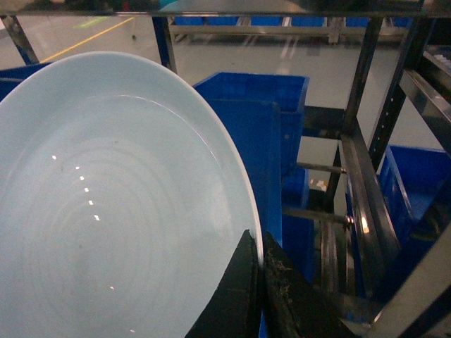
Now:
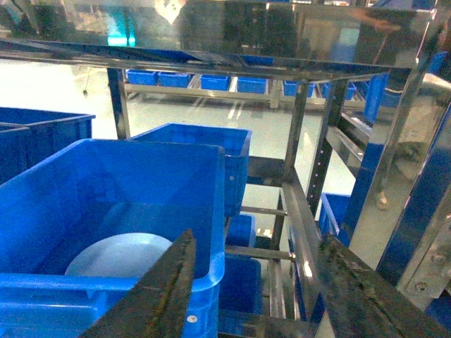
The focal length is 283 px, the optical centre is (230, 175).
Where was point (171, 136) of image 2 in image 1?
[221, 88]
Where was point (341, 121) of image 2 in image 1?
[422, 63]
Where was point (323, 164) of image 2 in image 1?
[392, 114]
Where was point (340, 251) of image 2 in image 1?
on the gripper
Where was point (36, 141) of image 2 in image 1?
hidden
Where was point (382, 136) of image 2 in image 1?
out of view
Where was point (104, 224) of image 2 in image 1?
hidden
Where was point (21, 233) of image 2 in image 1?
hidden
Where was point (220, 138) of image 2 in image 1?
[272, 86]
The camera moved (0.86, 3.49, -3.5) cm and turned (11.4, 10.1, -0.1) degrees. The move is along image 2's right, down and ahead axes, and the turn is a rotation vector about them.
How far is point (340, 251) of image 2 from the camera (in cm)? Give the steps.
Same point in image 1: it moves with the camera, so can't triangulate
Depth ≈ 8.5 cm
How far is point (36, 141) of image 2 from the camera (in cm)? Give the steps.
Same point in image 1: hidden, so can't triangulate
Depth ≈ 85.7 cm
